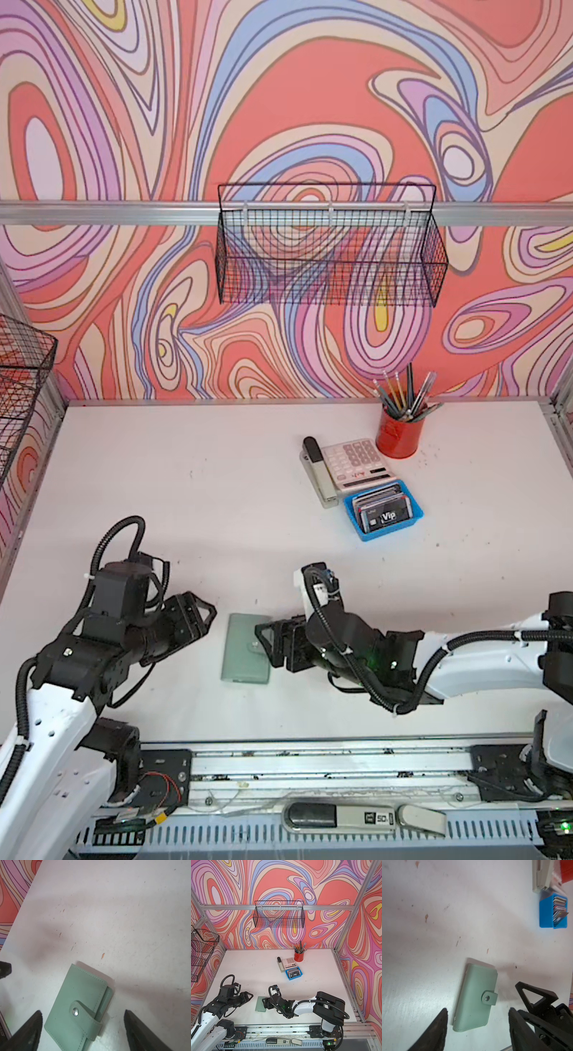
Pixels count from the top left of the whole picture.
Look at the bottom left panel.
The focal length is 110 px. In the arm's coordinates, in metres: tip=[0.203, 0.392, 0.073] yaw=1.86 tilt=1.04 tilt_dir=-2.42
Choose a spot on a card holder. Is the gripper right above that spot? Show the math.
Card holder: at (80, 992)
Where the gripper would land: (107, 1013)
Gap right in the picture ≈ -0.031 m
Gap up in the picture ≈ 0.025 m
Picture right, in the arm's axes = (cos(yaw), sin(yaw)) = (cos(1.86), sin(1.86)) = (-0.285, 0.958)
Picture up, in the arm's axes = (-sin(yaw), cos(yaw)) = (-0.958, -0.285)
Move = gap right × picture right + gap up × picture up = -0.031 × (-0.285, 0.958) + 0.025 × (-0.958, -0.285) = (-0.015, -0.037) m
New position = tip + move = (0.203, 0.392) + (-0.015, -0.037) = (0.188, 0.355) m
Distance to move = √((-0.015)² + (-0.037)²) = 0.040 m
Lined up (within 0.02 m)? 0.040 ≥ 0.02, so no
